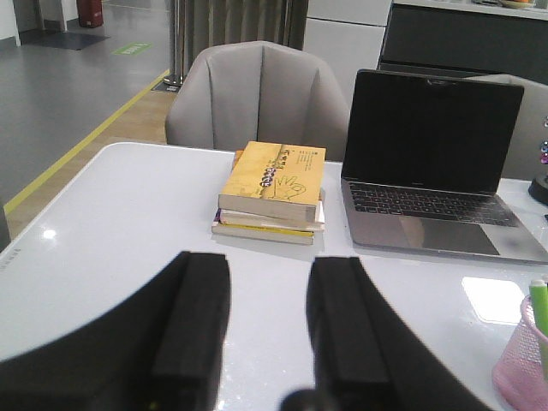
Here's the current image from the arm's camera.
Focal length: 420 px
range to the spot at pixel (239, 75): 1093 millimetres
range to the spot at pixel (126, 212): 657 millimetres
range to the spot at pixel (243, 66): 1095 millimetres
